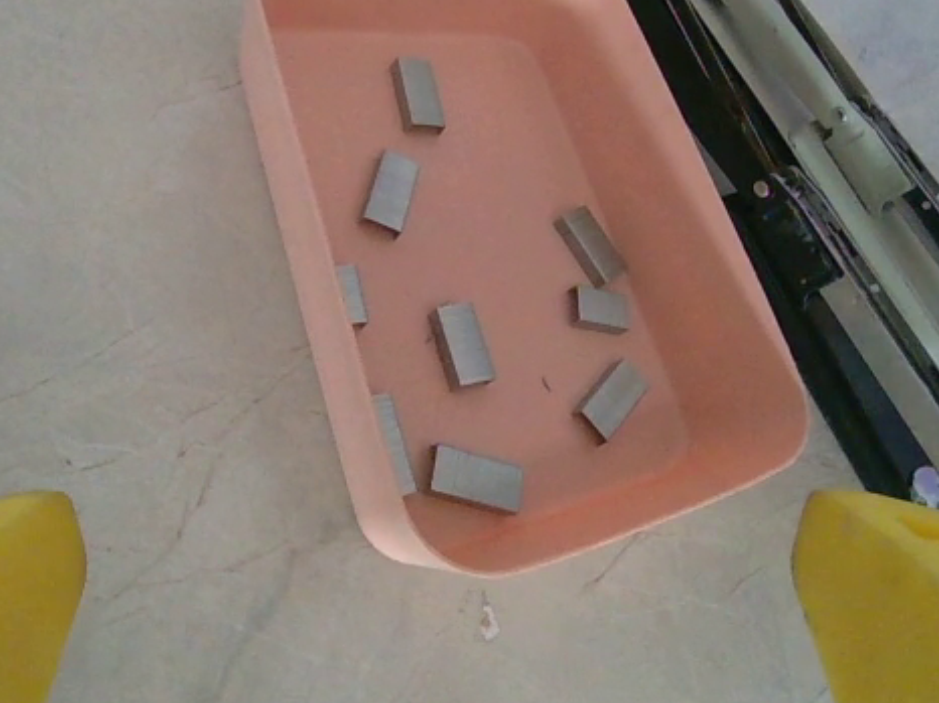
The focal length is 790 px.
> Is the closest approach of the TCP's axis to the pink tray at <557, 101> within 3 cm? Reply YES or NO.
NO
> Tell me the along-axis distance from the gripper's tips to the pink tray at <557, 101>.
22.0 cm ahead.
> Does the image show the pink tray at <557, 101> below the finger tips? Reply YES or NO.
NO.
